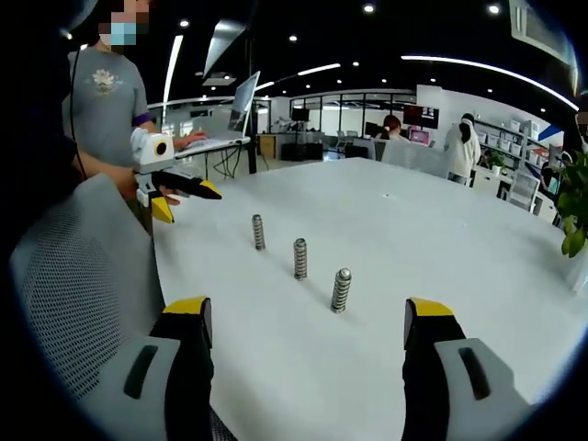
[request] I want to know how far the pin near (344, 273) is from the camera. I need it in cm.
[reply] About 18.5 centimetres.
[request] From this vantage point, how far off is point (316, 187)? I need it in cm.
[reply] About 62.0 centimetres.
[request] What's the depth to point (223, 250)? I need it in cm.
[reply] About 30.4 centimetres.
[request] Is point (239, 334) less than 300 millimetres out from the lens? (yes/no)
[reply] Yes.
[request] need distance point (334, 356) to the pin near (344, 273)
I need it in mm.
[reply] About 86 millimetres.
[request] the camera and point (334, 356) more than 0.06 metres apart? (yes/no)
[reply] Yes.
